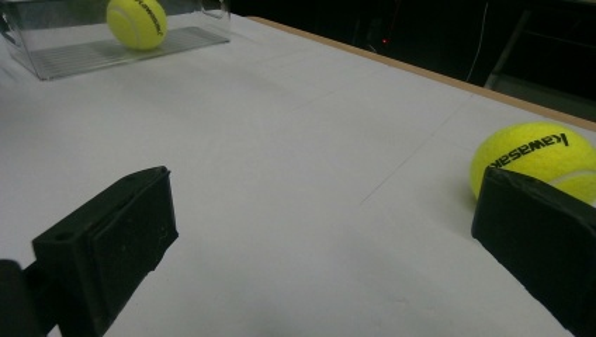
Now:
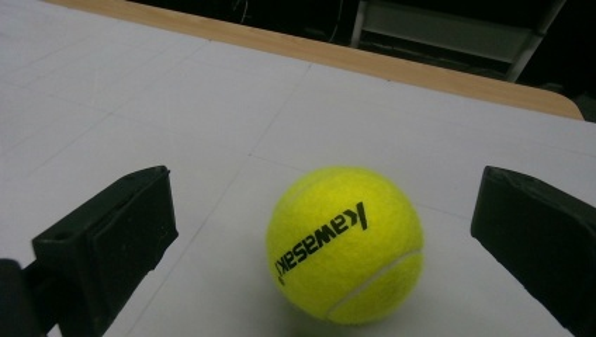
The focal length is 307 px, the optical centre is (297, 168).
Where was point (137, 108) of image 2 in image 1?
[347, 93]
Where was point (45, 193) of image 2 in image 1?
[303, 122]
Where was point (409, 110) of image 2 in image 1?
hidden
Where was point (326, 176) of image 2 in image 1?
[532, 122]
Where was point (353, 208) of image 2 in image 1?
[558, 134]
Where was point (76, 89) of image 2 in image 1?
[306, 76]
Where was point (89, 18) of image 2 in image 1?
[303, 41]
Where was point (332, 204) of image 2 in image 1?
[542, 131]
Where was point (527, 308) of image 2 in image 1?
out of view
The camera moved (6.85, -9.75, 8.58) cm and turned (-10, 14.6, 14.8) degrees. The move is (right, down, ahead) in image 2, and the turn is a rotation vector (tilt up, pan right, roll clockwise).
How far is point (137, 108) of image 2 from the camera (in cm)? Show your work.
Same point in image 1: (347, 93)
Lens distortion: small
Corrected for the turn = (347, 93) rotated by (10, -14.6, -14.8) degrees = (240, 33)
Shift in x = 240 - 137 = 103 px
Pixels from centre = 240 - 297 = -57 px
Depth = (focal length * move right - pixels from centre * move ahead) / shift = (307 * 6.85 - (-57) * 8.58) / 103 = (2102.95 - (-489.06)) / 103 = 2592.01 / 103 = 25.2 cm
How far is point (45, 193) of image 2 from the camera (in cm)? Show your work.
Same point in image 1: (303, 122)
Lens distortion: small
Corrected for the turn = (303, 122) rotated by (10, -14.6, -14.8) degrees = (202, 73)
Shift in x = 202 - 45 = 157 px
Pixels from centre = 202 - 297 = -95 px
Depth = (focal length * move right - pixels from centre * move ahead) / shift = (307 * 6.85 - (-95) * 8.58) / 157 = (2102.95 - (-815.1)) / 157 = 2918.05 / 157 = 18.6 cm
